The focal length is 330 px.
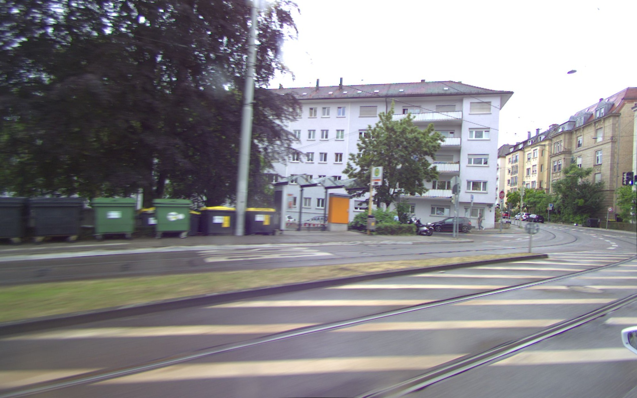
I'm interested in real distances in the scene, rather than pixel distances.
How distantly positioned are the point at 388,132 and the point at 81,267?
837 inches

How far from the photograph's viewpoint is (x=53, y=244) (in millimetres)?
10063

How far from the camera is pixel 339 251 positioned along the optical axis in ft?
36.8

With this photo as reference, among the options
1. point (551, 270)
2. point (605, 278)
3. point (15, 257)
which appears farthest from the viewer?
point (15, 257)

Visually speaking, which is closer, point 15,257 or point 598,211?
point 15,257

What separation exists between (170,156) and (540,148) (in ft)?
270

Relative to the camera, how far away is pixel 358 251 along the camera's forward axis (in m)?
11.2

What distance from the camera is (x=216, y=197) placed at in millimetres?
16762

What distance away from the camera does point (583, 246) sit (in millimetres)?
15537

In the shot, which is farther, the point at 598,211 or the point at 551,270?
the point at 598,211

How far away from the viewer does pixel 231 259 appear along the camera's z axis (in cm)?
912

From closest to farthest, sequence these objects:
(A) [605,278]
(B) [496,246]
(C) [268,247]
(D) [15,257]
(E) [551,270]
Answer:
1. (A) [605,278]
2. (E) [551,270]
3. (D) [15,257]
4. (C) [268,247]
5. (B) [496,246]

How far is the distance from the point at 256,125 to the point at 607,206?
50.2m

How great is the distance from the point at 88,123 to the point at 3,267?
658cm

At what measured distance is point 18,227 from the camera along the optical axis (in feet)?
32.9

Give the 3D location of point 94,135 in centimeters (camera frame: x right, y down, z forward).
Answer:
(-880, -245, 1270)

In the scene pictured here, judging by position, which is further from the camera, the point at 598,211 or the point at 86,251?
the point at 598,211

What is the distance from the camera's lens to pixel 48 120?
11095 mm

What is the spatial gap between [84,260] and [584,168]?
227ft

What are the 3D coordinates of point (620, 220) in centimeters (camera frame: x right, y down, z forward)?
(3970, 243, 4323)

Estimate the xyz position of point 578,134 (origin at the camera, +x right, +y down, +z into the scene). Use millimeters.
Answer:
(47331, -11733, 59962)

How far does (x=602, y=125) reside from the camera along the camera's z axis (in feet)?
177

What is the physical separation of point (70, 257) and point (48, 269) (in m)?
1.94
